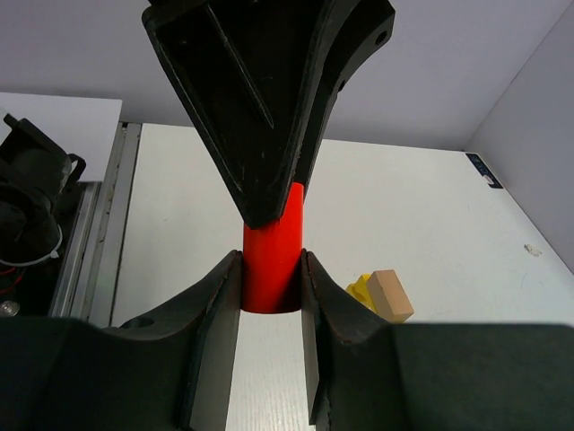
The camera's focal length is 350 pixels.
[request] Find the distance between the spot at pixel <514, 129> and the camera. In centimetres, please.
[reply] 69.8
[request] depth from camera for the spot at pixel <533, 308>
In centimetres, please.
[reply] 51.2
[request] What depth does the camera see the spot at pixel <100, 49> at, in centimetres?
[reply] 52.7
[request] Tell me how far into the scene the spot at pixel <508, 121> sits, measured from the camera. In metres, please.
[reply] 0.712
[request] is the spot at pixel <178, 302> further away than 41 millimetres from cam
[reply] Yes
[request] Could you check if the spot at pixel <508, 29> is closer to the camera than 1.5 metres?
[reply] Yes
